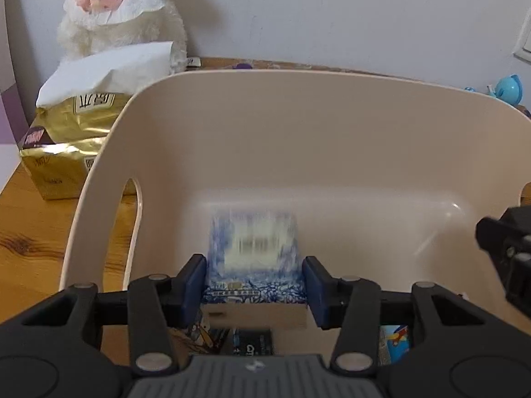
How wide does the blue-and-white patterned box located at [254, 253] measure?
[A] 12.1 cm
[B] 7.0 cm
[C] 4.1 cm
C
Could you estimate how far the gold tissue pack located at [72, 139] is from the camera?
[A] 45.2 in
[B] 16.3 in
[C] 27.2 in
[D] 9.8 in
D
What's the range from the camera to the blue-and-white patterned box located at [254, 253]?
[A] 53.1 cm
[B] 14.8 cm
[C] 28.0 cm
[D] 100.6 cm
B
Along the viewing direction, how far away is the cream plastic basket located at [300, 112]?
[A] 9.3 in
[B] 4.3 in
A
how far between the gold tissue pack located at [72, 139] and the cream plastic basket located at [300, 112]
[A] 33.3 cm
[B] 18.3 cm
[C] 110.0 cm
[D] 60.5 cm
B
